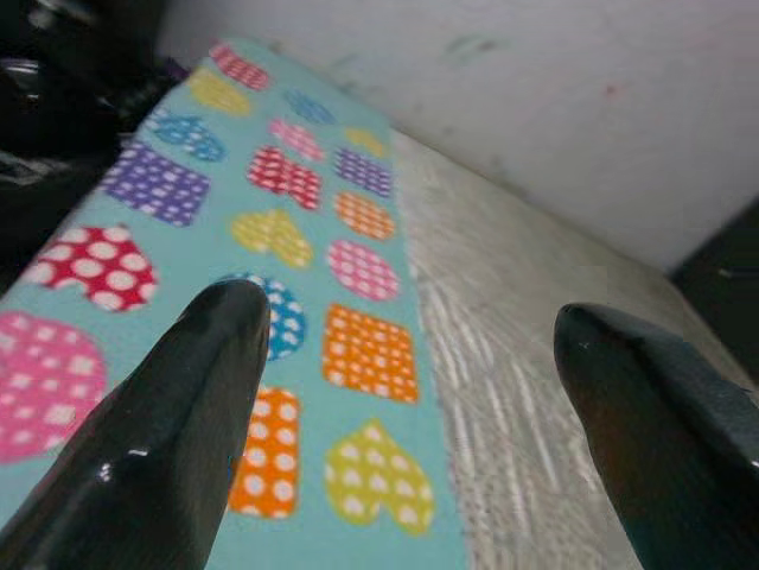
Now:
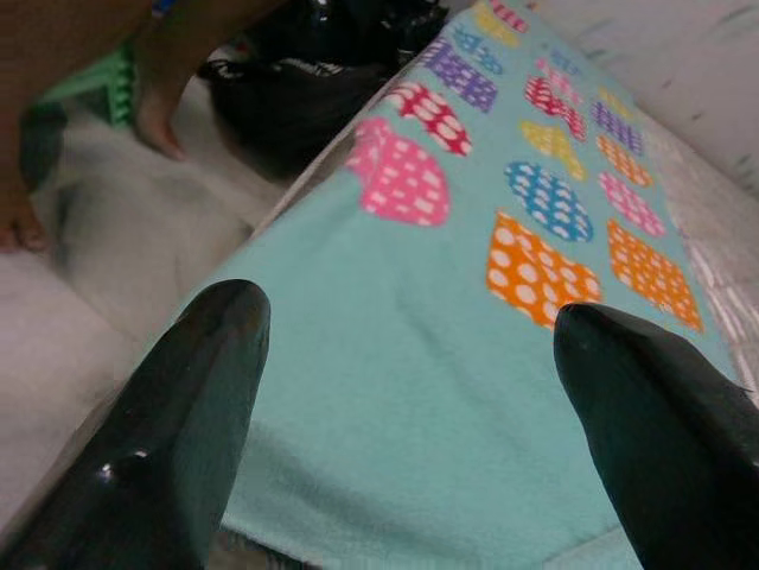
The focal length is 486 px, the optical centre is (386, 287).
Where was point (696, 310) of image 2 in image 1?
[414, 377]
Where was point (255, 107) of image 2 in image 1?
out of view
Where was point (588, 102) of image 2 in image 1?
[332, 153]
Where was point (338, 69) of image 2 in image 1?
[46, 168]
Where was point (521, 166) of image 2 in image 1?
hidden
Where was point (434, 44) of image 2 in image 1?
[125, 153]
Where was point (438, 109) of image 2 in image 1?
[113, 251]
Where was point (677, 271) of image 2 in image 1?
[403, 334]
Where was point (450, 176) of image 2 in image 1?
[113, 347]
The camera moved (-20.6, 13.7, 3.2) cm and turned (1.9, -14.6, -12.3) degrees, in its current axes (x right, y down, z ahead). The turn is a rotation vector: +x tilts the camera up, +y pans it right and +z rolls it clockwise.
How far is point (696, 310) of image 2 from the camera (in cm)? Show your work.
Same point in image 1: (414, 377)
Lens distortion: small
Without the rotation = (414, 377) rotated by (-1.9, 14.6, 12.3) degrees = (519, 416)
Shift in x = 519 - 696 = -177 px
Pixels from centre = 519 - 386 = 133 px
Depth = (focal length * move right - pixels from centre * move ahead) / shift = (486 * (-20.6) - 133 * 3.2) / (-177) = (-10011.6 - 425.6) / (-177) = -10437.2 / (-177) = 59.0 cm
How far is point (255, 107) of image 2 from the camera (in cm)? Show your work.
Same point in image 1: out of view, so can't triangulate
Estimated depth: about 93.1 cm
